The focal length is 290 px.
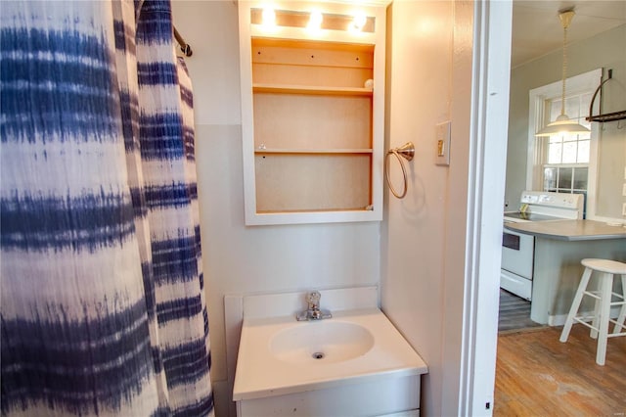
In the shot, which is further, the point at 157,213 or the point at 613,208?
the point at 613,208

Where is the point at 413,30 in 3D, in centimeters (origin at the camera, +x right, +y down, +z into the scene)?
(36, -64, 106)

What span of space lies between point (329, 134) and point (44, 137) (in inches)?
44.9

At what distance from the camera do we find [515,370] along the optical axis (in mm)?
1974

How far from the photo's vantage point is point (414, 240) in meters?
1.09

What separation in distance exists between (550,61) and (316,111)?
3.18 m

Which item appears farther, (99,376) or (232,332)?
(232,332)

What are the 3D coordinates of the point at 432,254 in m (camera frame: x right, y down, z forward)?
(0.39, 0.15, 0.95)

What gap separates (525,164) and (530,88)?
2.81 ft

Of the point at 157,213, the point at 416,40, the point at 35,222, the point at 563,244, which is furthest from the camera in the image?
the point at 563,244

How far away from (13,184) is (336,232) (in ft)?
3.80

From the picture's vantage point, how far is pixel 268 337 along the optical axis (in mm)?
1206

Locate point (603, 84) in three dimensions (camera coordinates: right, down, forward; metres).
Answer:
(2.55, -1.09, 2.58)

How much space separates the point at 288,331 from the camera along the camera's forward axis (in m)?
1.27

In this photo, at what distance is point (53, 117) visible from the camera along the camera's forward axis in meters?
0.38

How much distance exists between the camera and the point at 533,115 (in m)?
3.30

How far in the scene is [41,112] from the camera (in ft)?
1.25

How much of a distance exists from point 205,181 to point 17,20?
0.93 m

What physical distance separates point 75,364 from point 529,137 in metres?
4.23

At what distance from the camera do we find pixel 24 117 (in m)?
0.38

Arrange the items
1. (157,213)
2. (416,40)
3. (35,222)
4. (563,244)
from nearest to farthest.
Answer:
(35,222) < (157,213) < (416,40) < (563,244)

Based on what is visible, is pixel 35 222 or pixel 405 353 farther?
pixel 405 353

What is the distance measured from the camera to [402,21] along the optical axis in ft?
3.77
